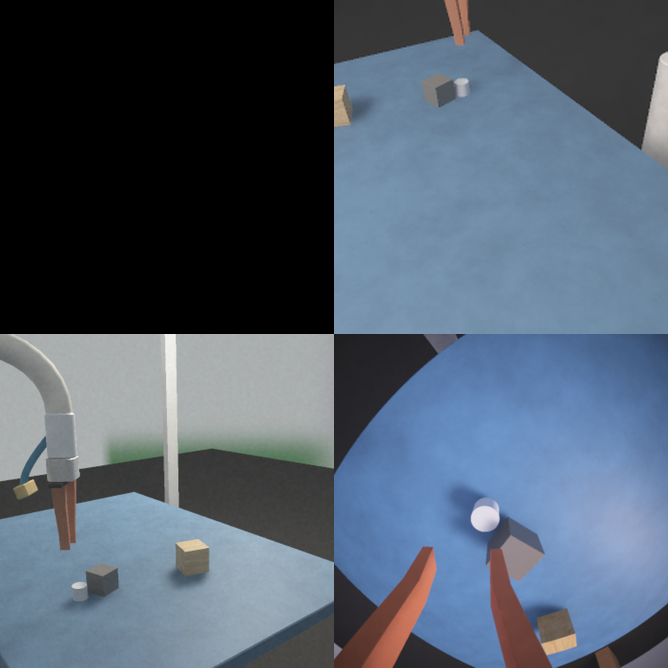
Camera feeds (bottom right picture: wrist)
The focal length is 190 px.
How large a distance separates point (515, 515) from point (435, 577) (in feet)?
0.51

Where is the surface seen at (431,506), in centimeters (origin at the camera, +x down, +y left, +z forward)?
(0.6, 8.4, 22.0)

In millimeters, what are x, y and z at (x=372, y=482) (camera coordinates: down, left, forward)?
(-25, 168, 207)

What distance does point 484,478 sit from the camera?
0.21 metres

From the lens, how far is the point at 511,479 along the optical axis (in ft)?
0.70

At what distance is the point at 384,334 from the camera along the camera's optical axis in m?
0.63

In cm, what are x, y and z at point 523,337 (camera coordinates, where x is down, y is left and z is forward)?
(-18.5, -3.1, 15.7)

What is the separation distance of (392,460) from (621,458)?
0.941ft

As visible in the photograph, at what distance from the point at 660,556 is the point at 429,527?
0.41 metres

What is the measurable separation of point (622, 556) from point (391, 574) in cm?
37.8

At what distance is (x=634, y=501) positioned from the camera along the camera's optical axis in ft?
0.74

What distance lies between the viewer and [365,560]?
25.0cm

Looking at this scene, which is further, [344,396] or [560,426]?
[344,396]

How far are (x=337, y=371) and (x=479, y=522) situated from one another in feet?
4.58

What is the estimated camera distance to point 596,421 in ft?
0.63

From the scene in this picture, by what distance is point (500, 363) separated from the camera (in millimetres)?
168

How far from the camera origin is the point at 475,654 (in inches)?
13.69

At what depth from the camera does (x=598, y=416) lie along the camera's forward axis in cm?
18.9

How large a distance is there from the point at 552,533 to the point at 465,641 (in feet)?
1.00
